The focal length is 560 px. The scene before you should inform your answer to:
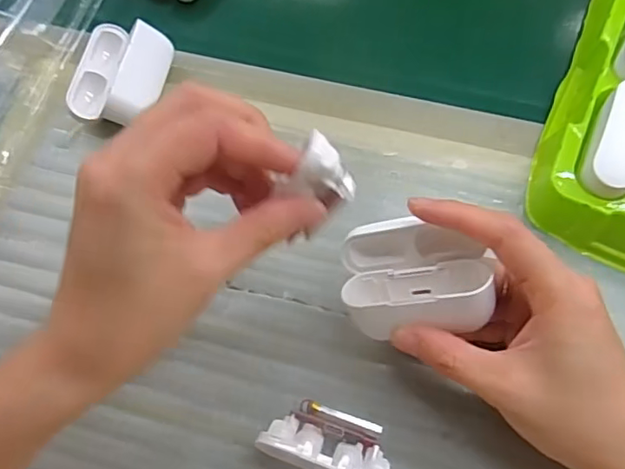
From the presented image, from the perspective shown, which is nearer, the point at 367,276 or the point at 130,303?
the point at 130,303

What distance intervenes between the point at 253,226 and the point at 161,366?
11.8cm

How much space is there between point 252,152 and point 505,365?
0.131 meters

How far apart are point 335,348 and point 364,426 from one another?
0.134 ft

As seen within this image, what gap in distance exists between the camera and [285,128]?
331 millimetres

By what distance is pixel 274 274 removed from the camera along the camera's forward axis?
295 mm

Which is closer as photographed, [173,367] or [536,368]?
[536,368]

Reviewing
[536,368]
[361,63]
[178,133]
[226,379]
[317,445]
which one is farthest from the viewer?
[361,63]

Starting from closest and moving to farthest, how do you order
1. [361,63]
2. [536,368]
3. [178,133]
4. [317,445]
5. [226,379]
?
1. [178,133]
2. [536,368]
3. [317,445]
4. [226,379]
5. [361,63]

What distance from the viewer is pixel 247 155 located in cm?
19.3

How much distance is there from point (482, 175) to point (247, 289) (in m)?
0.142

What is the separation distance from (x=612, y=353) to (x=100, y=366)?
0.192 m

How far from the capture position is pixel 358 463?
0.245 m

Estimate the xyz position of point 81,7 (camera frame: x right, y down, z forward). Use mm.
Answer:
(-152, -149, 367)

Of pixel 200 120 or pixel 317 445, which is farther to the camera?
pixel 317 445

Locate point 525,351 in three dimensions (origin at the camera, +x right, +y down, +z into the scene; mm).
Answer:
(85, 46, 222)

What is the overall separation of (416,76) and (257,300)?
193 mm

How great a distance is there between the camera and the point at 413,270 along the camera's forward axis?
10.03 inches

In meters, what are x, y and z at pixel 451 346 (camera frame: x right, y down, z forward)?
(0.058, 0.047, 0.234)

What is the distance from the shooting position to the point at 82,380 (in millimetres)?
192

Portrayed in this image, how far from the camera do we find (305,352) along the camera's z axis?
277mm

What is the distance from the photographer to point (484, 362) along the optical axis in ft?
0.748

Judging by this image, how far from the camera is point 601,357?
0.710 ft
